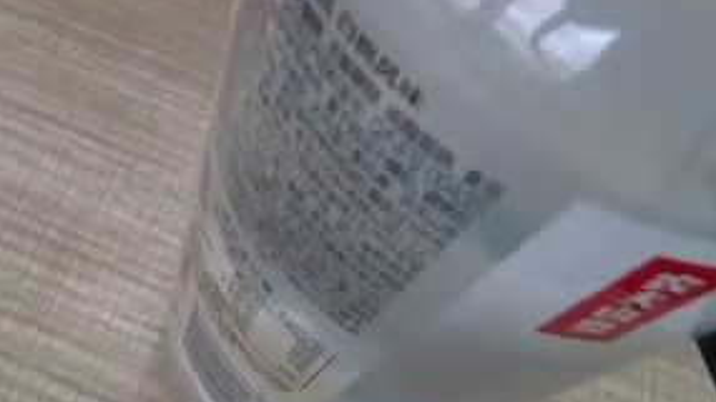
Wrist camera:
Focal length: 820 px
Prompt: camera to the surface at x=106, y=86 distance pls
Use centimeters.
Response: 20.0 cm.

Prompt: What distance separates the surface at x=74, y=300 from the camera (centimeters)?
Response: 17.7 cm.

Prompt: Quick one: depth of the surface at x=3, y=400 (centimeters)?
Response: 16.5 cm.

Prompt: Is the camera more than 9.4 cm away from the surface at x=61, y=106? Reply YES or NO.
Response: YES.

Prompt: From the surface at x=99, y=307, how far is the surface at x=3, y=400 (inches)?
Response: 1.1 in.

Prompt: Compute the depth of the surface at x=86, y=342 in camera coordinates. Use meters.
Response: 0.174 m.

